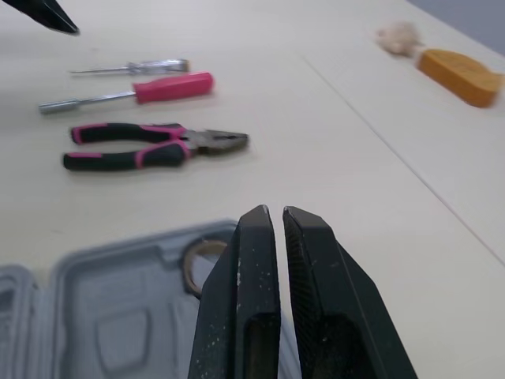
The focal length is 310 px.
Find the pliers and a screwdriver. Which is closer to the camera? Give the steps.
Pliers: at (177, 142), depth ≈ 26.4 cm
Screwdriver: at (192, 84), depth ≈ 33.0 cm
Comparison: 26.4 < 33.0
Closer: pliers
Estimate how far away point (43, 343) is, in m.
0.155
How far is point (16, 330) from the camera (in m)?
0.154
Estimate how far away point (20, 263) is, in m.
0.197
